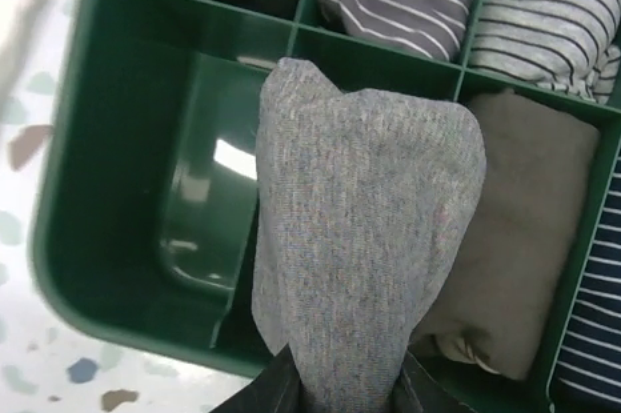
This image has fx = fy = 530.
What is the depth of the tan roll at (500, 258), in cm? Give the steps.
True size: about 9.3 cm
Endpoints: (475, 362), (538, 104)
Size in pixels = sqrt((538 - 475)^2 + (362 - 104)^2) = 266 px
Distance from the camera = focal length * true size / size in pixels = 530 * 9.3 / 266 = 18.5 cm
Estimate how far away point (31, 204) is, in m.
0.25
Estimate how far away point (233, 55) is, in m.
0.23
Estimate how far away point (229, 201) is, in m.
0.24
